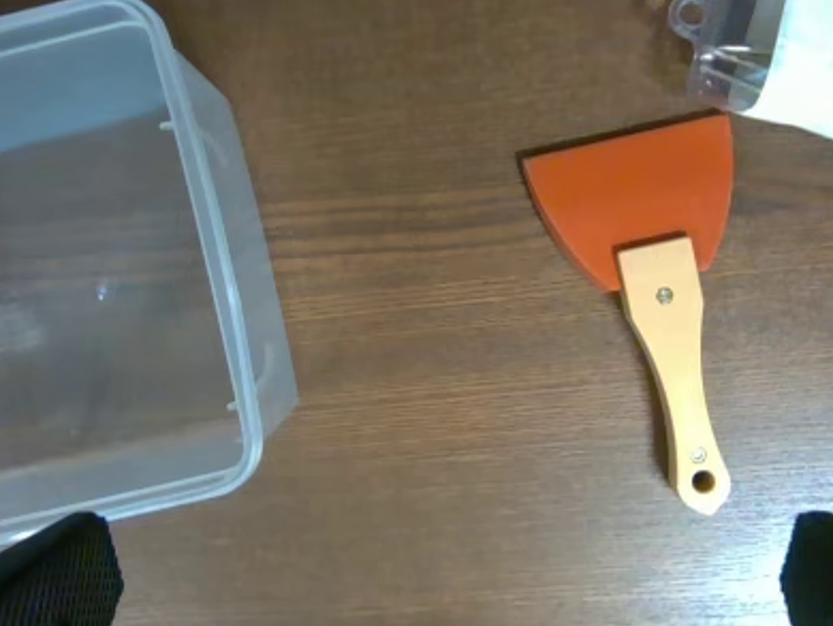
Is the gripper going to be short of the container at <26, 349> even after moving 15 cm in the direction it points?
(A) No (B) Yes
B
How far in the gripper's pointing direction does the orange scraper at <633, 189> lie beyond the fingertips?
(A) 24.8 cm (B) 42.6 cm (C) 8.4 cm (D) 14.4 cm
A
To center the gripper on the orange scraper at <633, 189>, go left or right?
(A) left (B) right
B
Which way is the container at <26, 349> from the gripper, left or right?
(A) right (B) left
B
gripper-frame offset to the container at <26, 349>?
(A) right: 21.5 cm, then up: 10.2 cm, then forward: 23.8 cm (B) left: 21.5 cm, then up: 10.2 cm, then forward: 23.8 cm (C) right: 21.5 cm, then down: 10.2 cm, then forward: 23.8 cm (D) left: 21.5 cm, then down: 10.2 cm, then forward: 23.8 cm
D
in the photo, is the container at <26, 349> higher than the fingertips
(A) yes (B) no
A
